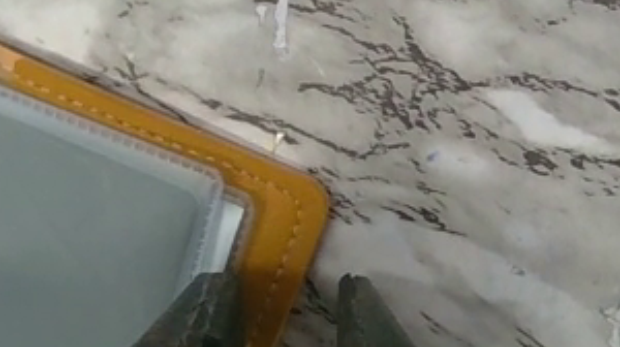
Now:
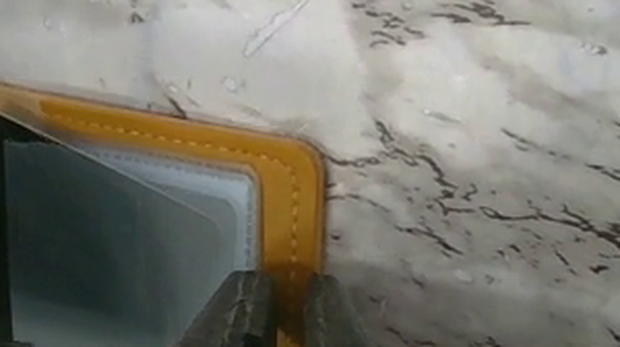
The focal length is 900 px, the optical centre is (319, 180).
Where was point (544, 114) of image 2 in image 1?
[460, 308]
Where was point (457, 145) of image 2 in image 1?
hidden
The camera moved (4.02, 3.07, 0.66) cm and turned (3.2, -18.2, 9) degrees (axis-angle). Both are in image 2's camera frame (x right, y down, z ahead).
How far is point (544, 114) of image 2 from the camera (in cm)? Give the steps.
Same point in image 1: (460, 308)
Lens distortion: small
Without the rotation = (460, 308) rotated by (-3.2, 18.2, -9) degrees = (808, 327)
Parallax in x = 808 − 544 = 264 px
Pixels from centre = 808 − 319 = 489 px
Depth = (focal length × move right − pixels from centre × move ahead) / parallax = (900 × 4.02 − 489 × 0.66) / 264 = (3618 − 322.74) / 264 = 3295.26 / 264 = 12.5 cm
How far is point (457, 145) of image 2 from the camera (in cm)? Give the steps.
Same point in image 1: hidden, so can't triangulate
Estimated depth ≈ 13.2 cm
